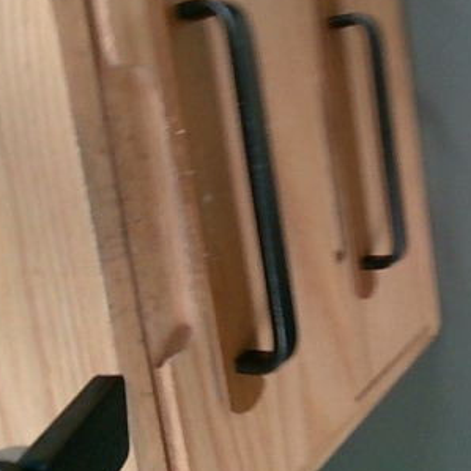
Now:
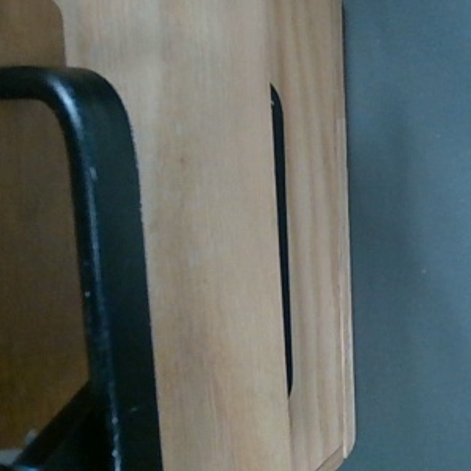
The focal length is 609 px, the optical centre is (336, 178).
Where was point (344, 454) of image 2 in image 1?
[434, 332]
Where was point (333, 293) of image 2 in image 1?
[414, 198]
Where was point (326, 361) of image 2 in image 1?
[415, 251]
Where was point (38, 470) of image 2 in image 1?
on the gripper
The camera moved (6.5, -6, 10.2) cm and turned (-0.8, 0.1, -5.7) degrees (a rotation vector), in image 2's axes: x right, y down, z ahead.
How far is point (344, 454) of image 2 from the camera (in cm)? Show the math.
Match in image 1: (434, 332)
Lens distortion: small
Corrected for the turn = (434, 332) rotated by (0.8, -0.1, 5.7) degrees = (417, 332)
Disparity in y = 332 − 454 = -122 px
Pixels from centre = 332 − 178 = 154 px
Depth = (focal length × move down − pixels from centre × move ahead) ÷ disparity = (609 × (-6) − 154 × 10.2) ÷ (-122) = (-3654 − 1570.8) ÷ (-122) = -5224.8 ÷ (-122) = 42.8 cm
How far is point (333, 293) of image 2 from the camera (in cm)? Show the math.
Match in image 1: (414, 198)
Lens distortion: small
Corrected for the turn = (414, 198) rotated by (0.8, -0.1, 5.7) degrees = (411, 197)
Disparity in y = 197 − 293 = -96 px
Pixels from centre = 197 − 178 = 19 px
Depth = (focal length × move down − pixels from centre × move ahead) ÷ disparity = (609 × (-6) − 19 × 10.2) ÷ (-96) = (-3654 − 193.8) ÷ (-96) = -3847.8 ÷ (-96) = 40.1 cm
